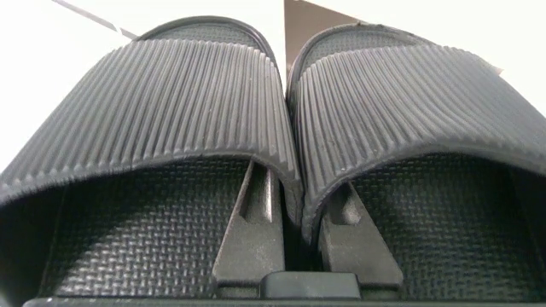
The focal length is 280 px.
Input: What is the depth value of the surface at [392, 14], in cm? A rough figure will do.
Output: 38
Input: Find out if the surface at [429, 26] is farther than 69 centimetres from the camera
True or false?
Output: false
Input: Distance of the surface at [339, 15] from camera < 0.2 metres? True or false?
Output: false
